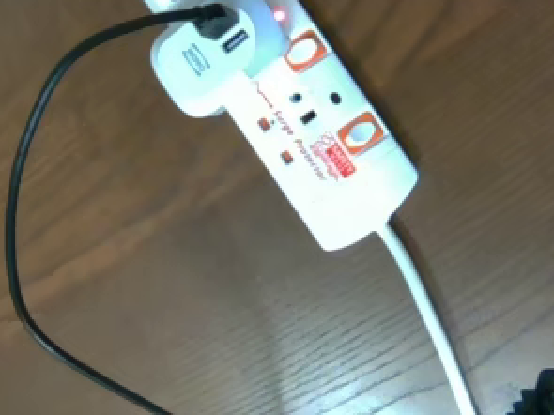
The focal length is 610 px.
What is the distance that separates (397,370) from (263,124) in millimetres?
169

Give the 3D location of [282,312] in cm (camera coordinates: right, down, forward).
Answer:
(0.3, 6.6, 38.5)

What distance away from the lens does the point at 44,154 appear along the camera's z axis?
0.399 metres

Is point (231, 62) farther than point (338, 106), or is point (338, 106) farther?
point (338, 106)

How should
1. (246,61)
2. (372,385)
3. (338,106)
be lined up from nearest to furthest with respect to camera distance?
(246,61), (338,106), (372,385)

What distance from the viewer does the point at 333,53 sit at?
0.340 meters

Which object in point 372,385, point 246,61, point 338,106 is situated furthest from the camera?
point 372,385

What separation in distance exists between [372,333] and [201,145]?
6.10 inches

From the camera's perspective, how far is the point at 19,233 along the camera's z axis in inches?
16.18

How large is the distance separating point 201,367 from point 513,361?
0.617 feet

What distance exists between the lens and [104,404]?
1.372ft

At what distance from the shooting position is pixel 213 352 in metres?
0.397

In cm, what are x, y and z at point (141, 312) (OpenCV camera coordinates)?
(-9.2, 7.1, 40.3)

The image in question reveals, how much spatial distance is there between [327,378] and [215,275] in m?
0.096

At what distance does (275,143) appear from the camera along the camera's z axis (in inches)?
13.59

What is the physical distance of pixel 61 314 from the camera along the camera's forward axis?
1.359ft

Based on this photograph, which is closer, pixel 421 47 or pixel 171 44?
pixel 171 44

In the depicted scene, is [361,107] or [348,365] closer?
[361,107]

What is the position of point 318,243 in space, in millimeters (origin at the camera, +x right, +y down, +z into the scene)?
(24, 22, 375)

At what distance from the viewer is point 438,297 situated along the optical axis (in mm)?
367

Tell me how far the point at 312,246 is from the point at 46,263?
0.611ft

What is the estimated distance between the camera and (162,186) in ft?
1.269

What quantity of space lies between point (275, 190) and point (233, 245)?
4.4 cm
